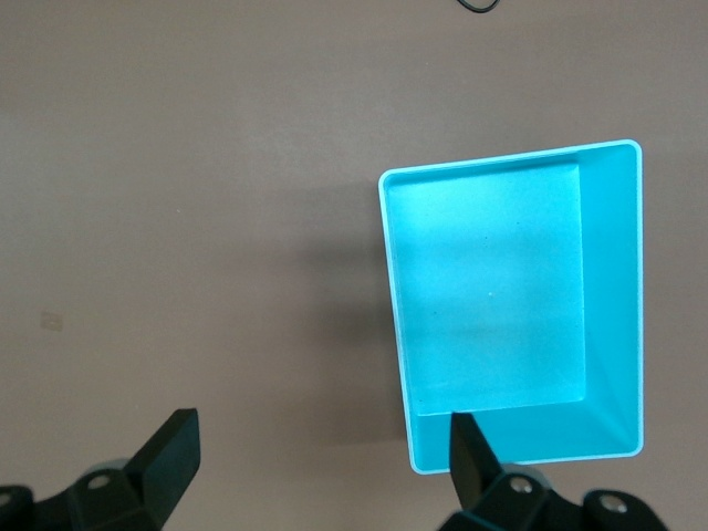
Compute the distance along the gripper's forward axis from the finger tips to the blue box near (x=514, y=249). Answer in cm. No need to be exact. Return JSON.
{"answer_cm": 34}
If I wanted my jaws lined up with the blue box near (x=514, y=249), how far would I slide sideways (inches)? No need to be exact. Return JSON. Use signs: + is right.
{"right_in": 8}
